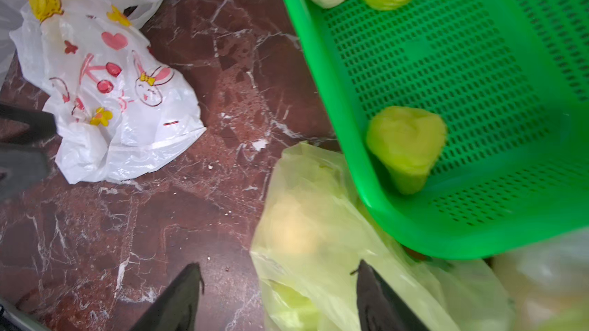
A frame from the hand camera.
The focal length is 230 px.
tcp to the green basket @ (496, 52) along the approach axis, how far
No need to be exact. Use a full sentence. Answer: Ignoring sideways offset, the green basket is ahead of the fingertips along the gripper's pointing direction by 22 centimeters.
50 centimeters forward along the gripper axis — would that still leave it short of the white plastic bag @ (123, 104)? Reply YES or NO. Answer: NO.
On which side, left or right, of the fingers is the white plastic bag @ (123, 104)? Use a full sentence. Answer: From the hand's current position, the white plastic bag @ (123, 104) is to the left.
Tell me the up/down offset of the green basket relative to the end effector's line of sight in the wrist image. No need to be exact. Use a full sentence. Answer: In the gripper frame, the vertical correction needed to align with the green basket is 5 centimeters up.
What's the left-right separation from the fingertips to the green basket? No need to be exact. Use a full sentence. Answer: The lateral offset of the green basket from the gripper fingertips is 25 centimeters to the right.
